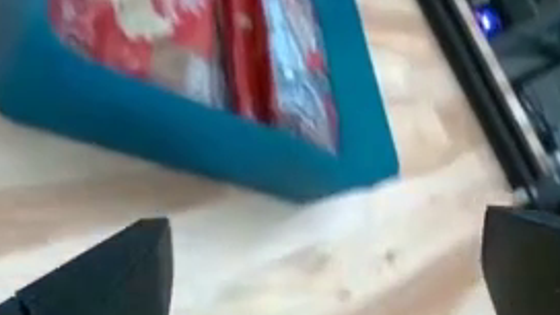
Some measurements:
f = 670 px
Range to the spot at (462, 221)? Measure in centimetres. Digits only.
73.5
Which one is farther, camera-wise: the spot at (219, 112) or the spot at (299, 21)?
spot at (299, 21)
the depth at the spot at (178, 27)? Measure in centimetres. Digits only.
37.1
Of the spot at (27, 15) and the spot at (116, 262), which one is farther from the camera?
spot at (27, 15)
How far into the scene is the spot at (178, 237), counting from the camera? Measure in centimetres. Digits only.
41.0
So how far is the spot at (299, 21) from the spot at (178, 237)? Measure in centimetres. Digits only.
16.3
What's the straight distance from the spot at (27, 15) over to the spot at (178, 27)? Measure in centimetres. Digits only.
9.7
